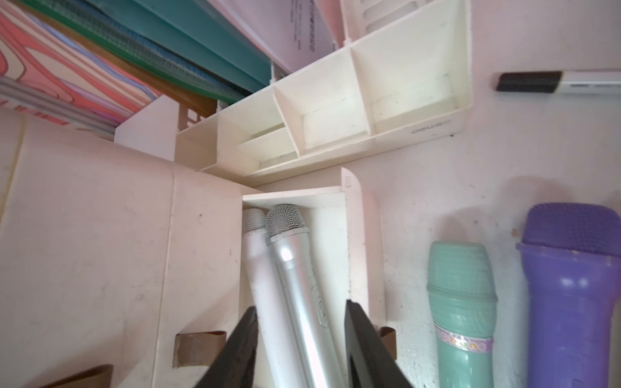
Give me the direct distance from the silver microphone at x=296, y=274 to the point at x=356, y=235. (Unit: inches)
3.4

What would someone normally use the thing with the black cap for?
It looks like a marker pen, which is used for writing or drawing.

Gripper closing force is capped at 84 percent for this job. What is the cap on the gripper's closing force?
The closing force is capped at 84 percent.

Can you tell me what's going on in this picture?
Dark gripper fingers reach toward silvery microphones in a white box, with a green and a purple microphone, a pen, an empty compartment organizer and some books or folders nearby.

Length of the straight line joining the white microphone at x=258, y=269 and the surface at x=94, y=51? (Unit: inches)
9.6

